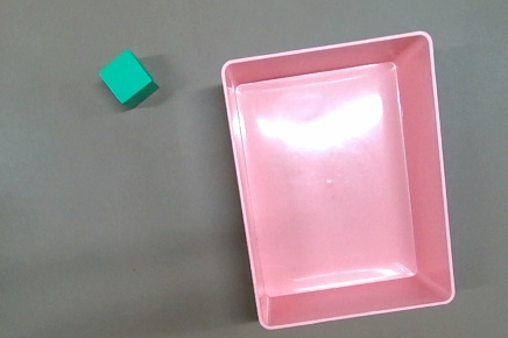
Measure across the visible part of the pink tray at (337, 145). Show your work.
Actual span ~ 32.7 cm
Edges: (325, 47), (365, 313)
Apparent span = sqrt((365 - 325)**2 + (313 - 47)**2) = 269 px
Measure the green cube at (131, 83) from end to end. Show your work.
Actual span ~ 5.9 cm
Edges: (113, 61), (143, 99)
Apparent span = sqrt((143 - 113)**2 + (99 - 61)**2) = 48 px
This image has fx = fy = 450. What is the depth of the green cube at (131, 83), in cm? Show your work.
Distance from the camera = focal length * actual span / apparent span = 450 * 5.9 / 48 = 55.3 cm
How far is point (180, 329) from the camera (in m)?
0.66
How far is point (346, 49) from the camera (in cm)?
52.6
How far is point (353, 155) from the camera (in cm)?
61.9
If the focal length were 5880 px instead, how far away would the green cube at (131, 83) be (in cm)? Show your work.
Distance from the camera = focal length * actual span / apparent span = 5880 * 5.9 / 48 = 722.8 cm
